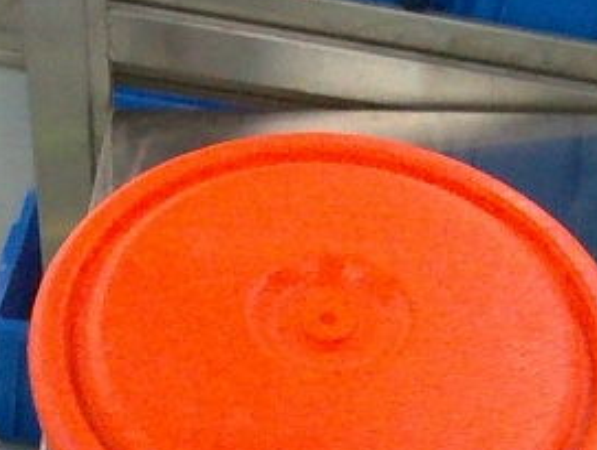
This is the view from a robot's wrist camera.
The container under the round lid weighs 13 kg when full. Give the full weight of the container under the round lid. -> 13 kg
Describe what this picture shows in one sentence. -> A round, bright orange-red plastic lid fills the foreground, with a metal frame and blue plastic objects behind it.
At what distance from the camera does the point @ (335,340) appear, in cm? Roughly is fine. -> Approx. 7 cm
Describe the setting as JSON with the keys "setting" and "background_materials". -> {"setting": "indoor work or storage area", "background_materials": ["metal", "blue plastic"]}
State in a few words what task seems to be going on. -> Possibly handling a lidded container
